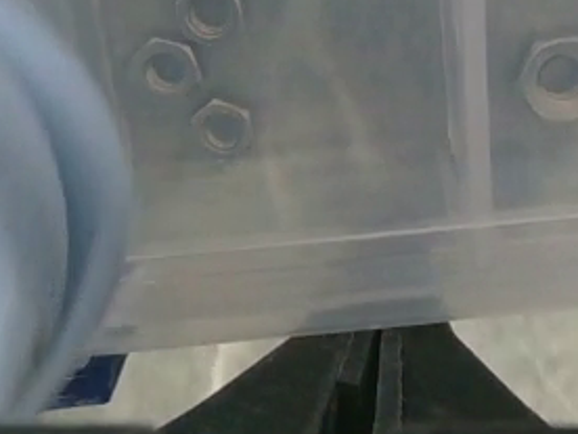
* **camera-to-spot at x=334, y=416 distance:** 0.083 m
* **camera-to-spot at x=105, y=181 distance:** 0.099 m
* **camera-to-spot at x=480, y=143 distance:** 0.107 m
